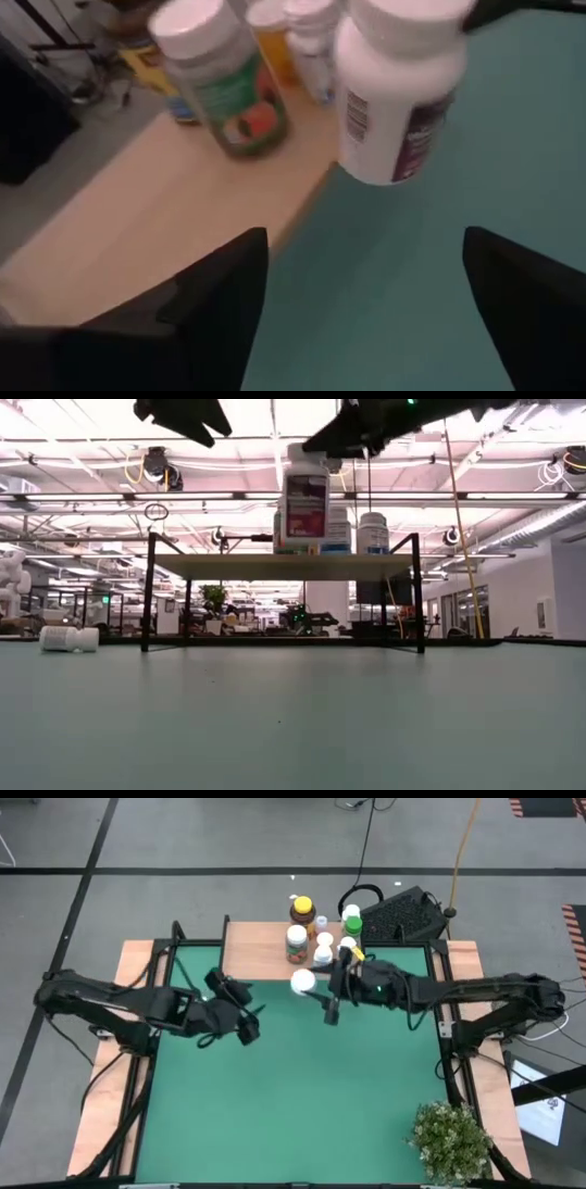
> how far from the held bottle located at (401, 79) are the gripper tips right now
A rough figure will do. Don't use digits.
eighty-six millimetres
